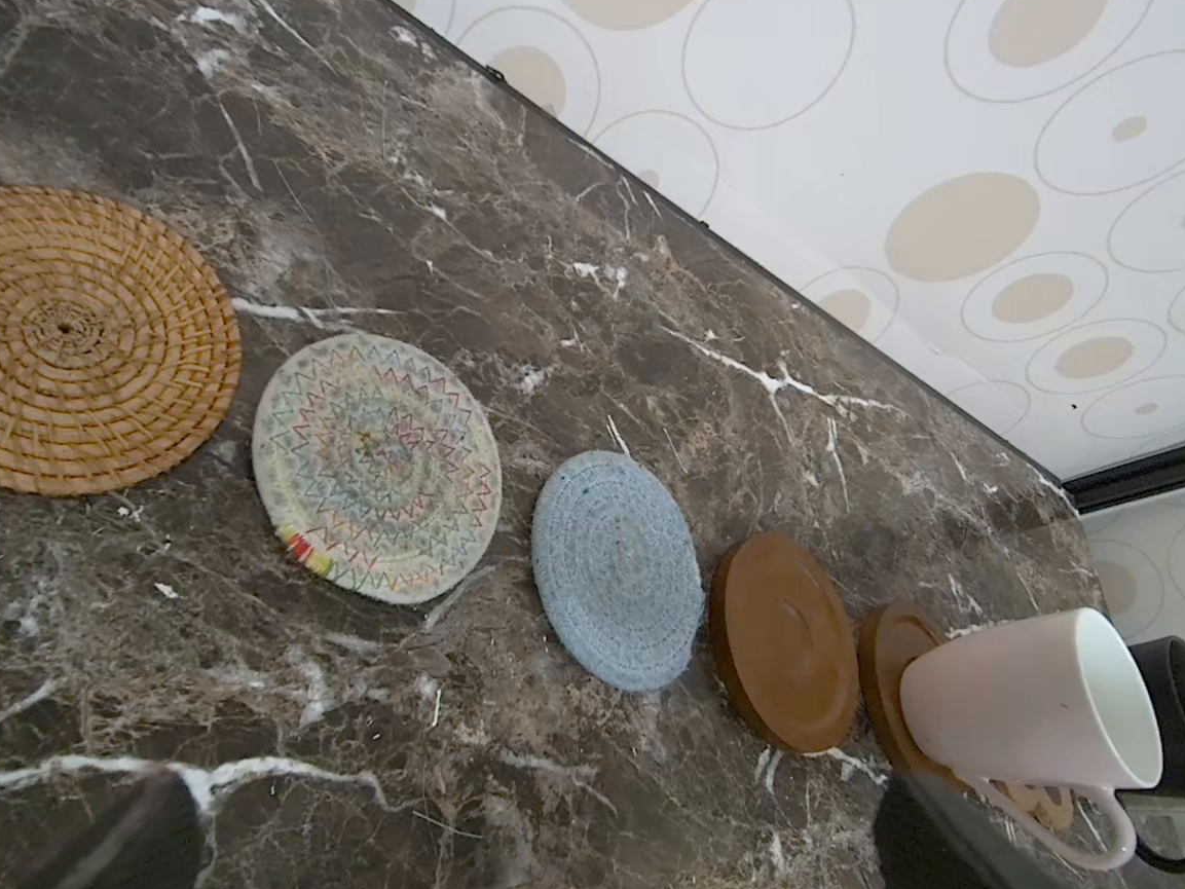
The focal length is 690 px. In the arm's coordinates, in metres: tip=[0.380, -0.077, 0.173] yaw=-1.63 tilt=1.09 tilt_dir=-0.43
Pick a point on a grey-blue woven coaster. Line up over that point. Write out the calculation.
Grey-blue woven coaster: pixel (616, 570)
Spot straight below the gripper: (228, 834)
Offset right in the image ≈ 0.153 m
Offset up in the image ≈ 0.101 m
Image right, in the arm's axes = (cos(yaw), sin(yaw)) = (cos(-1.63), sin(-1.63)) = (-0.059, -0.998)
Image up, in the arm's axes = (-sin(yaw), cos(yaw)) = (0.998, -0.059)
Move = offset right * image right + offset up * image up = 0.153 * (-0.059, -0.998) + 0.101 * (0.998, -0.059) = (0.092, -0.159) m
New position = tip + move = (0.380, -0.077) + (0.092, -0.159) = (0.472, -0.236) m
Distance to move = sqrt(0.092^2 + (-0.159)^2) = 0.184 m
Lined up already (within 0.02 m)? 0.184 >= 0.02, so no
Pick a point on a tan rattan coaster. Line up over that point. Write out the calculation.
Tan rattan coaster: pixel (47, 339)
Spot straight below the gripper: (228, 834)
Offset right in the image ≈ -0.085 m
Offset up in the image ≈ 0.134 m
Image right, in the arm's axes = (cos(yaw), sin(yaw)) = (cos(-1.63), sin(-1.63)) = (-0.059, -0.998)
Image up, in the arm's axes = (-sin(yaw), cos(yaw)) = (0.998, -0.059)
Move = offset right * image right + offset up * image up = -0.085 * (-0.059, -0.998) + 0.134 * (0.998, -0.059) = (0.139, 0.077) m
New position = tip + move = (0.380, -0.077) + (0.139, 0.077) = (0.519, 0.000) m
Distance to move = sqrt(0.139^2 + 0.077^2) = 0.159 m
Lined up already (within 0.02 m)? 0.159 >= 0.02, so no
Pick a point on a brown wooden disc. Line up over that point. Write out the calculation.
Brown wooden disc: pixel (790, 645)
Spot straight below the gripper: (228, 834)
Offset right in the image ≈ 0.276 m
Offset up in the image ≈ 0.082 m
Image right, in the arm's axes = (cos(yaw), sin(yaw)) = (cos(-1.63), sin(-1.63)) = (-0.059, -0.998)
Image up, in the arm's axes = (-sin(yaw), cos(yaw)) = (0.998, -0.059)
Move = offset right * image right + offset up * image up = 0.276 * (-0.059, -0.998) + 0.082 * (0.998, -0.059) = (0.066, -0.280) m
New position = tip + move = (0.380, -0.077) + (0.066, -0.280) = (0.446, -0.357) m
Distance to move = sqrt(0.066^2 + (-0.280)^2) = 0.288 m
Lined up already (within 0.02 m)? 0.288 >= 0.02, so no
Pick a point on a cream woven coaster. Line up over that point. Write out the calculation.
Cream woven coaster: pixel (376, 468)
Spot straight below the gripper: (228, 834)
Offset right in the image ≈ 0.030 m
Offset up in the image ≈ 0.119 m
Image right, in the arm's axes = (cos(yaw), sin(yaw)) = (cos(-1.63), sin(-1.63)) = (-0.059, -0.998)
Image up, in the arm's axes = (-sin(yaw), cos(yaw)) = (0.998, -0.059)
Move = offset right * image right + offset up * image up = 0.030 * (-0.059, -0.998) + 0.119 * (0.998, -0.059) = (0.117, -0.037) m
New position = tip + move = (0.380, -0.077) + (0.117, -0.037) = (0.497, -0.114) m
Distance to move = sqrt(0.117^2 + (-0.037)^2) = 0.123 m
Lined up already (within 0.02 m)? 0.123 >= 0.02, so no
